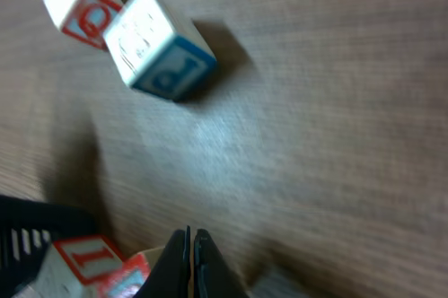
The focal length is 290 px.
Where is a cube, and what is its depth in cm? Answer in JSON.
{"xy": [164, 59], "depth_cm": 11.1}
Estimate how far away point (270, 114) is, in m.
0.11
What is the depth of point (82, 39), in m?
0.17
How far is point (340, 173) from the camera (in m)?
0.09
